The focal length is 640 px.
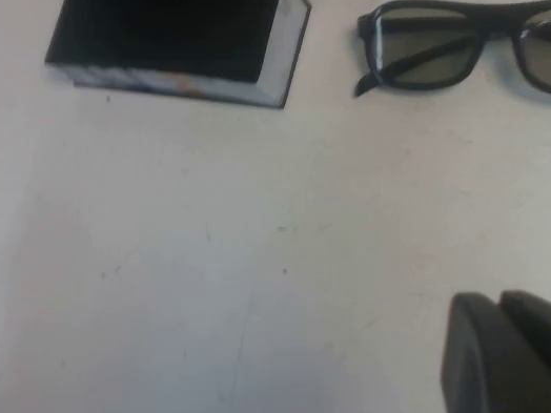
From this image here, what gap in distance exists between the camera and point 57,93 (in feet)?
1.590

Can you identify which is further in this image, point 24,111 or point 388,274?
point 24,111

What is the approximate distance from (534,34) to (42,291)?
0.353 meters

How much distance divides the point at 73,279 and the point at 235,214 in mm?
133

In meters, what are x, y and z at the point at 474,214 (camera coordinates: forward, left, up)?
(0.336, -0.103, -0.005)

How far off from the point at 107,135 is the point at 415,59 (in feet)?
0.719

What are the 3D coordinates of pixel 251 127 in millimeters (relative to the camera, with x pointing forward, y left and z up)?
(402, 15, 50)

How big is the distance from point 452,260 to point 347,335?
0.069m

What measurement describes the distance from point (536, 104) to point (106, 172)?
0.277m

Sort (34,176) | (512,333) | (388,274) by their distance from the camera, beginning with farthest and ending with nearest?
1. (34,176)
2. (388,274)
3. (512,333)

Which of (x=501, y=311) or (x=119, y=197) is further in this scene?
(x=119, y=197)

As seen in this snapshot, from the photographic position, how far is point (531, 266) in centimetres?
31.8

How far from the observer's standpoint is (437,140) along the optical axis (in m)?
0.353

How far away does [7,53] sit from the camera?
0.528m

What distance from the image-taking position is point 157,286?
409mm

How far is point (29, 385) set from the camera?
17.24 inches

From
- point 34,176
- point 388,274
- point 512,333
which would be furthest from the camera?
point 34,176

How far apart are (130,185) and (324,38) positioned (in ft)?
0.530

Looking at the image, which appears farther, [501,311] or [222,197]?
[222,197]

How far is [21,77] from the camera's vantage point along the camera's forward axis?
1.680ft

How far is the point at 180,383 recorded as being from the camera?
0.386 meters

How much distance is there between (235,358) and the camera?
1.225 ft

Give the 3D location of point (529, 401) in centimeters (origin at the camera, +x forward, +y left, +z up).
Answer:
(8.2, -3.2, -2.5)
